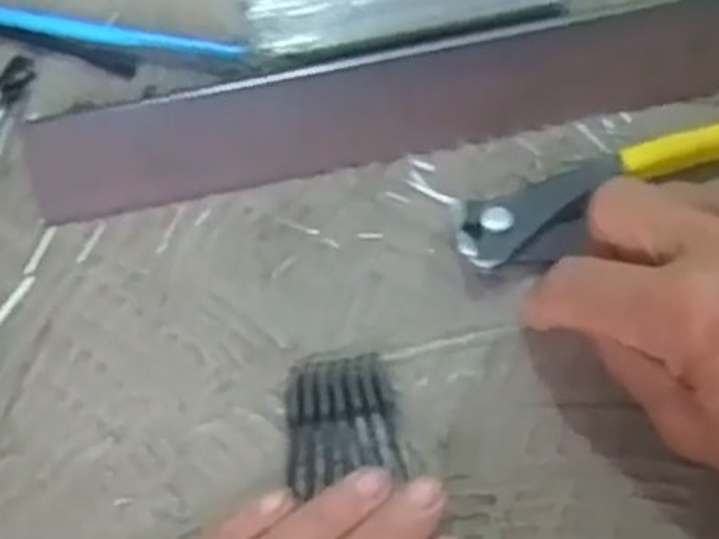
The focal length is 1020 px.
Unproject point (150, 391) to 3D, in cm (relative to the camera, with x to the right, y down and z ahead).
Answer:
(-6.6, 3.9, 32.8)

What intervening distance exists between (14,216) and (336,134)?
11.7cm

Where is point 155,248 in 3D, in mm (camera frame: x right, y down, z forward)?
(-70, -7, 355)

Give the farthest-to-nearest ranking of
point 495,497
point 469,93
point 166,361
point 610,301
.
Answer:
point 469,93 → point 166,361 → point 495,497 → point 610,301

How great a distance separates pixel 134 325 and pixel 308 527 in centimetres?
9.7

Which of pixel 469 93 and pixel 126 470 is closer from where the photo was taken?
pixel 126 470

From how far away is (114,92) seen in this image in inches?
15.52

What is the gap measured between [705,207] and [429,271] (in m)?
0.101

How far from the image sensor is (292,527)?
28.7 centimetres

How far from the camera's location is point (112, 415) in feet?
1.075

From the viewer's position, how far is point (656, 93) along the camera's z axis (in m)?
0.371

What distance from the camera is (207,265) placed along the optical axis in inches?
13.81

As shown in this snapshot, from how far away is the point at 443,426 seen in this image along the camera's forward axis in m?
0.313

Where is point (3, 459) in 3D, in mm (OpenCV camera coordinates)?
(-110, 59, 321)

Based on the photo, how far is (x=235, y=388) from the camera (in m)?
0.327

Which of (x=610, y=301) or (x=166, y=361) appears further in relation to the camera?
(x=166, y=361)

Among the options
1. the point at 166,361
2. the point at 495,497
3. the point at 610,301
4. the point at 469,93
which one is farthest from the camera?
the point at 469,93

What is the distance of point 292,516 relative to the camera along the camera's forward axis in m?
0.290

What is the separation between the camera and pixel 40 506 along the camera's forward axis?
1.028ft

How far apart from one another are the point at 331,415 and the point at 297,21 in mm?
160

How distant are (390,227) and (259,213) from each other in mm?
46

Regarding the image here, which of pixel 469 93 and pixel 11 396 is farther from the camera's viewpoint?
pixel 469 93

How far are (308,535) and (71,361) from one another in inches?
4.11
